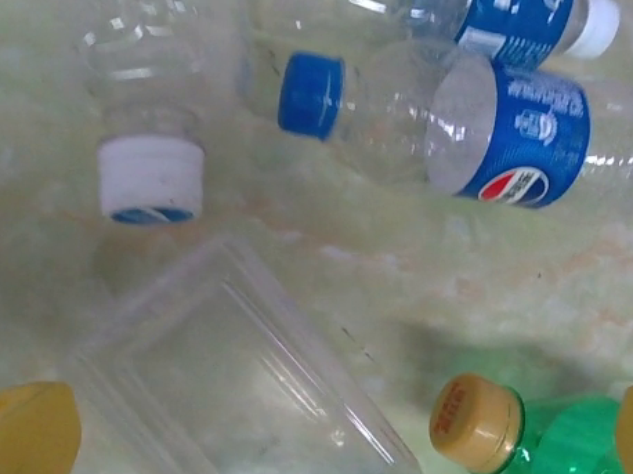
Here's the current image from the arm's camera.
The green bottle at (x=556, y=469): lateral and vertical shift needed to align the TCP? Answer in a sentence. Relative to where the gripper currently aims, the green bottle at (x=556, y=469) lies 69 mm right and 89 mm down.
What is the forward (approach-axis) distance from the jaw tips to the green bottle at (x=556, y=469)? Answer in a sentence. For the fingertips to be even with the green bottle at (x=556, y=469), the arm must advance 46 mm.
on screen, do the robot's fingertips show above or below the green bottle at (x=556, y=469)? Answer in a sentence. In the picture, the robot's fingertips are above the green bottle at (x=556, y=469).
